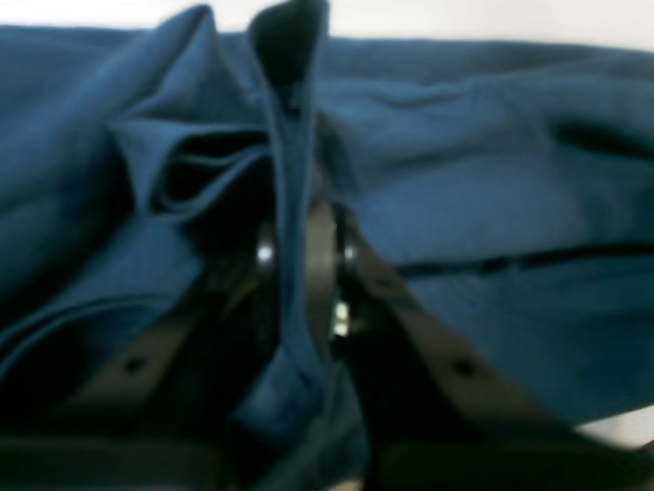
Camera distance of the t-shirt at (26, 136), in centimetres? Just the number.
10.2
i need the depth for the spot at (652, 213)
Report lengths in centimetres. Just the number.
16.8
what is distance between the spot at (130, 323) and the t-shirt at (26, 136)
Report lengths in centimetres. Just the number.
6.3
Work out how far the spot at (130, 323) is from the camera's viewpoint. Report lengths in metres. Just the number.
0.113
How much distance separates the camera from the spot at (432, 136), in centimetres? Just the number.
14.8
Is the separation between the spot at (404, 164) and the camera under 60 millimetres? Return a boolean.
false
